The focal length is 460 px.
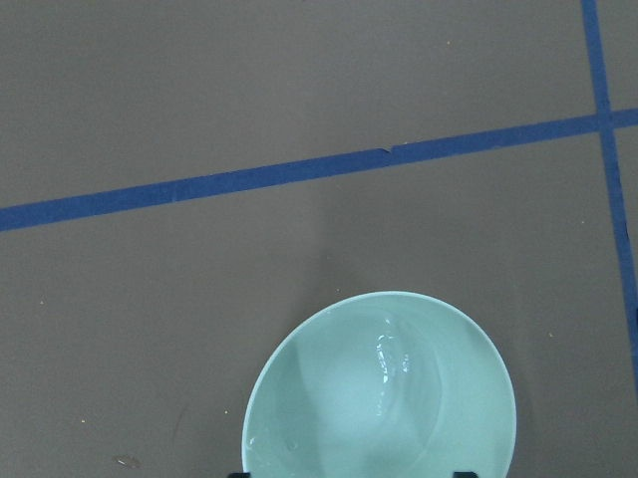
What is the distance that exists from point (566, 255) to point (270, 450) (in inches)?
7.62

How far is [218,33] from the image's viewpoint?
22.0 centimetres

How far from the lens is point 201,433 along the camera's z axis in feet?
0.74

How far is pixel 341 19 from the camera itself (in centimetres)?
23.2

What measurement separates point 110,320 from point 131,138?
0.09 metres

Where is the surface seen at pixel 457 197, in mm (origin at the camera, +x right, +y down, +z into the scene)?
(74, -23, 249)

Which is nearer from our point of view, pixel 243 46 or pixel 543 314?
pixel 243 46

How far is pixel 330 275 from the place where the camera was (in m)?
0.24

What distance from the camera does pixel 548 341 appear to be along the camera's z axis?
0.26 m

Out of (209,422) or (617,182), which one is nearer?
(209,422)

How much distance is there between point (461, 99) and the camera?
9.73 inches

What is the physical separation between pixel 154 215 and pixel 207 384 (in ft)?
0.28

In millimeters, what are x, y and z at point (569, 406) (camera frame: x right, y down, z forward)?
(146, 97, 269)

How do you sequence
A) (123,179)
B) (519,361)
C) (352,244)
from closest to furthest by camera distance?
(123,179) < (352,244) < (519,361)

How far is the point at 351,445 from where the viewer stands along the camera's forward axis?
0.764 feet

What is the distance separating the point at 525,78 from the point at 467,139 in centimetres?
5.0

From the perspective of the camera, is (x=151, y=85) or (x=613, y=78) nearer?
(x=151, y=85)

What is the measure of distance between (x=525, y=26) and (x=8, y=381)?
1.035 feet

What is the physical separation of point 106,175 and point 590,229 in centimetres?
26.2

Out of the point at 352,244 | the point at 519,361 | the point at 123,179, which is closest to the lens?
the point at 123,179

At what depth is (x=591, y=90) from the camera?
0.864 feet

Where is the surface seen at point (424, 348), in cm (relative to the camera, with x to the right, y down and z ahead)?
(5.3, 5.4, 23.4)

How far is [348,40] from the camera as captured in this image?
9.17 inches
